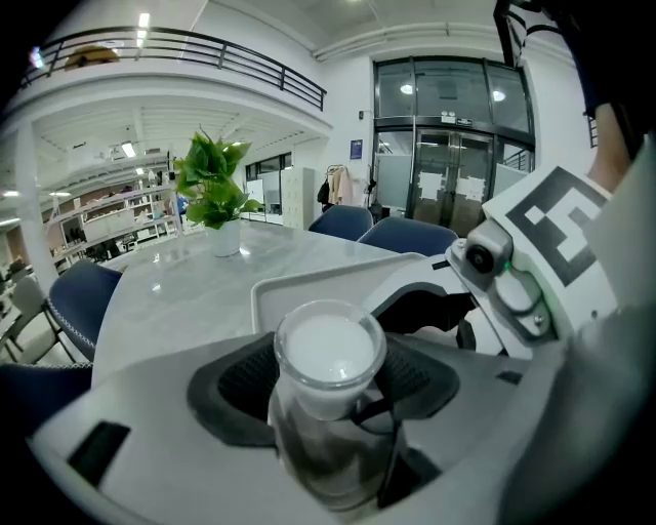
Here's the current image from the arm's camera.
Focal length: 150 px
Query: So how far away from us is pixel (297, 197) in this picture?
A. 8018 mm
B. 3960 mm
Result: B. 3960 mm
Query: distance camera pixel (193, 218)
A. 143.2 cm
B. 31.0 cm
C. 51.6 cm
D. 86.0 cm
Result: B. 31.0 cm
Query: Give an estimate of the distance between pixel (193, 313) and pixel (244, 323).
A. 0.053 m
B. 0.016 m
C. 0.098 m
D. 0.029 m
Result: C. 0.098 m
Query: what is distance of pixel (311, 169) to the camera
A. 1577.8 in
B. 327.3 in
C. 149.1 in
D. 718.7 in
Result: C. 149.1 in
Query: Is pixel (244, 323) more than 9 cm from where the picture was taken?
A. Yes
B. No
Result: A. Yes
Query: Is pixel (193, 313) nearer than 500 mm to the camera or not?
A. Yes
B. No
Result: A. Yes
